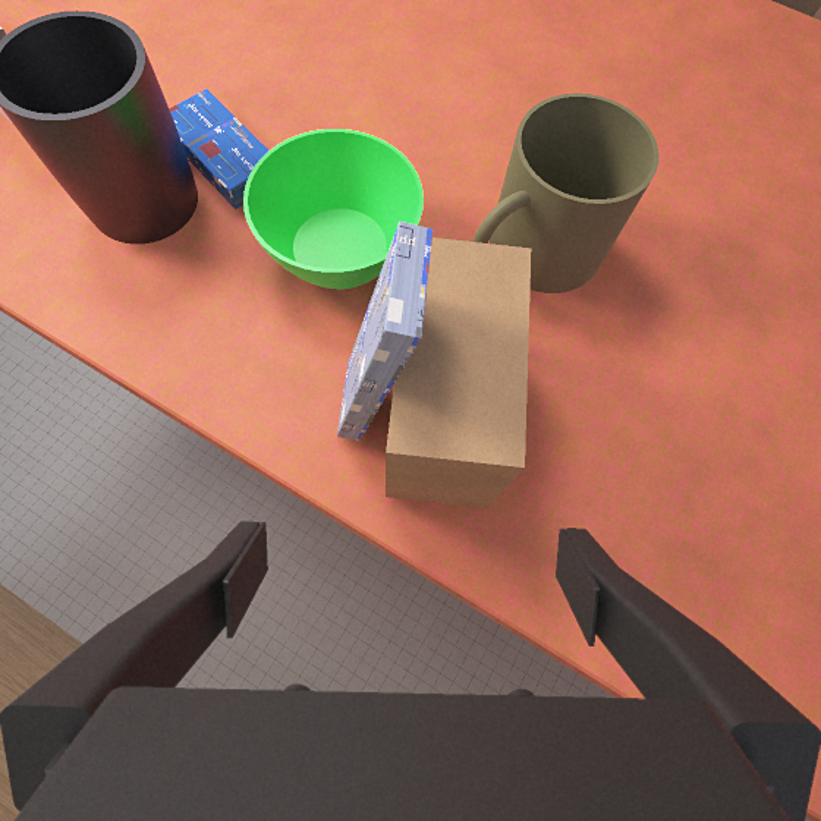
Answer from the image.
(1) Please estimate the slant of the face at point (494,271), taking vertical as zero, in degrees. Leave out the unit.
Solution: 90
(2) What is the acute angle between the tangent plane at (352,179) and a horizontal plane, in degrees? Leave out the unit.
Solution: 64
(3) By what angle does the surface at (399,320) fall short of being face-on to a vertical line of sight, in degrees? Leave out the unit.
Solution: 12
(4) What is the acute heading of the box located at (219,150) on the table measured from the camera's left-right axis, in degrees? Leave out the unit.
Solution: 48
